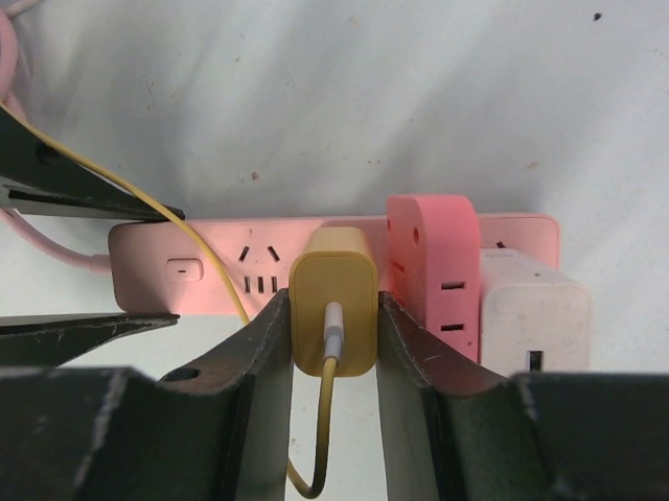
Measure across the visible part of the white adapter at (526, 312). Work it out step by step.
True span ≈ 3.4 cm
Endpoints: (481, 312), (591, 313)
Span in pixels = √((591 − 481)² + (313 − 312)²) = 110 px
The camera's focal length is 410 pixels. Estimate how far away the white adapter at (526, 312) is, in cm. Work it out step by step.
Depth = focal length × true span / span in pixels = 410 × 3.4 / 110 = 12.7 cm
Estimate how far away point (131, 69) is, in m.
0.209
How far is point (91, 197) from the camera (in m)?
0.159
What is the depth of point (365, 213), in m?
0.203
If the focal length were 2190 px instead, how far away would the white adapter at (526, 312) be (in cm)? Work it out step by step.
Depth = focal length × true span / span in pixels = 2190 × 3.4 / 110 = 67.7 cm
